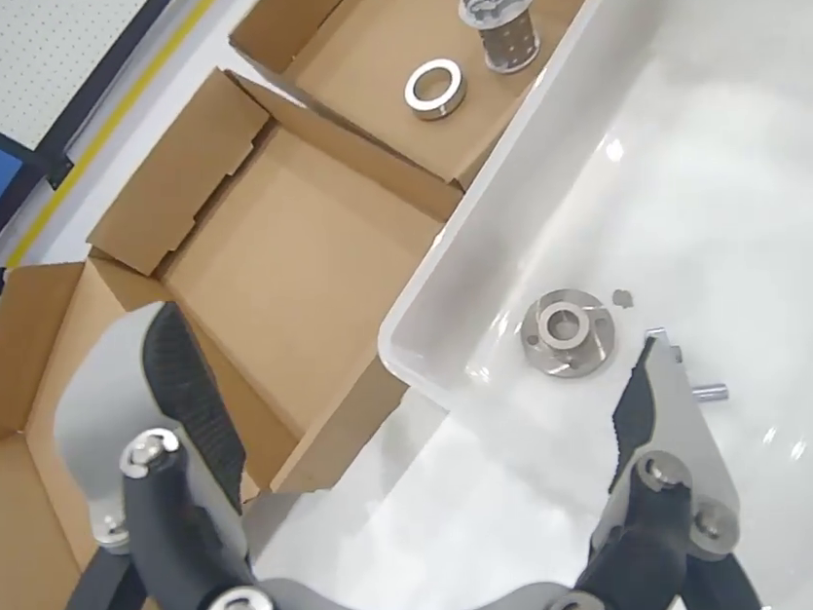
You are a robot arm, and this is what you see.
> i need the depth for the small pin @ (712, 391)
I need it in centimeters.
The depth is 25.1cm.
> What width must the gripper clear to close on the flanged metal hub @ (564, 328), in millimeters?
I'd put it at 56mm.
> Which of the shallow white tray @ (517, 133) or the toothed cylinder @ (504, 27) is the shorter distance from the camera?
The shallow white tray, by the look of it.
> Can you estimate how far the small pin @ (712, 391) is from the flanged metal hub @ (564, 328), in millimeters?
About 85mm, straight-line.
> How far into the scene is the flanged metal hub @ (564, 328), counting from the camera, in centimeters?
28.8cm or so.
